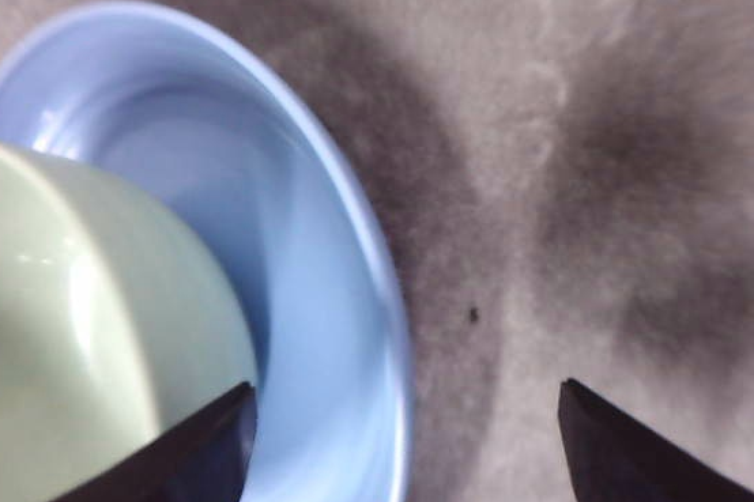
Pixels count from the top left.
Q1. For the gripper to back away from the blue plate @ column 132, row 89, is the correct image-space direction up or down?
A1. down

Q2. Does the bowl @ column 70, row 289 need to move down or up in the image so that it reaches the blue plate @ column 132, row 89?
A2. up

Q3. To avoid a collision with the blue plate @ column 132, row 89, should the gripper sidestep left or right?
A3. right

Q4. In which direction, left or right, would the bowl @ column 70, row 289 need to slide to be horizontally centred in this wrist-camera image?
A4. right

